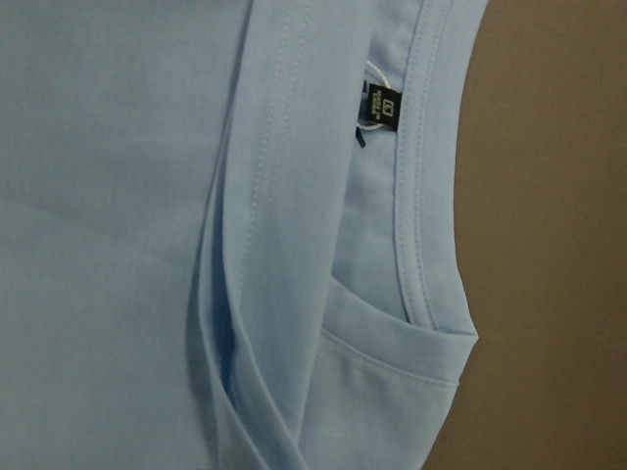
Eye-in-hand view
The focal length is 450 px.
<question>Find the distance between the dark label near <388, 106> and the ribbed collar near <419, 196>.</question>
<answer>~1.4 inches</answer>
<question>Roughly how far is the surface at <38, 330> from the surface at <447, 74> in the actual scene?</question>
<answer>~6.7 inches</answer>
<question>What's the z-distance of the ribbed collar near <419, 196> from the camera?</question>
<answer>~6.8 inches</answer>
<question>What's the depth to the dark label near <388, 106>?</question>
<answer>~6.7 inches</answer>
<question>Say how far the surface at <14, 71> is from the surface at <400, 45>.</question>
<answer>~5.2 inches</answer>
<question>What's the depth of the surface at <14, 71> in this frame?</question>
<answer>~5.6 inches</answer>
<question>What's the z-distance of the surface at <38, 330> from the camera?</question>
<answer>~5.6 inches</answer>
